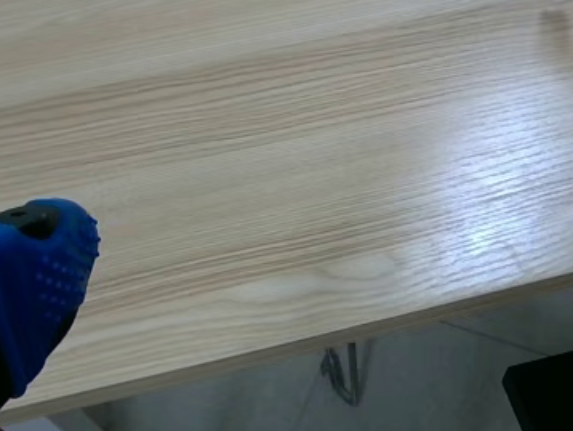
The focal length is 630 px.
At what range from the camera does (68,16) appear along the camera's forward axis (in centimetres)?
45.4

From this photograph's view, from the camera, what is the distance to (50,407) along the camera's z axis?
0.966 feet

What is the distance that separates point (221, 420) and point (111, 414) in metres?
0.202

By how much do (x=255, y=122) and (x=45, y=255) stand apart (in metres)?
0.283

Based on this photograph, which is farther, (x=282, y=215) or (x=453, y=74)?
(x=453, y=74)

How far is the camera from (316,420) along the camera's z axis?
108.0cm

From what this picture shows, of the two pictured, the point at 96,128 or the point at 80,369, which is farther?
the point at 96,128

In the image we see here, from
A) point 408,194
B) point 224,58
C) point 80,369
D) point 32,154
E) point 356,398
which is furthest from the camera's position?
point 356,398

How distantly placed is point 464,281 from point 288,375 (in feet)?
2.850

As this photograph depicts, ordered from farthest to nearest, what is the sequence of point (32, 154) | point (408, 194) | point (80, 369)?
point (32, 154), point (408, 194), point (80, 369)

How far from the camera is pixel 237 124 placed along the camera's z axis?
377 mm

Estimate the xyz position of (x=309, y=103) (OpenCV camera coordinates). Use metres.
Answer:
(0.014, -0.068, 0.380)

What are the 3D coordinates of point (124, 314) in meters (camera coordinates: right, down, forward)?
(-0.080, 0.049, 0.312)

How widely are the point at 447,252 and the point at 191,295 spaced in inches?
5.08

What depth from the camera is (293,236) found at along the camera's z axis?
328mm

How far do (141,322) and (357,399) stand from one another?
0.849m

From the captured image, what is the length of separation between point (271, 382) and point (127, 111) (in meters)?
0.820

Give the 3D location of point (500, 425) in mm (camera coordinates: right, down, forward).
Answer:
(355, 348, 1040)

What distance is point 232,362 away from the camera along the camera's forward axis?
29.6 centimetres

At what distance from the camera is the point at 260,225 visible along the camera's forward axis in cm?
33.4

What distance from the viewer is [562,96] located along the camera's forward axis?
36.3 cm

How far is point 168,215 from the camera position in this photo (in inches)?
13.53

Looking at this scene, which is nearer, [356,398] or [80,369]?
[80,369]
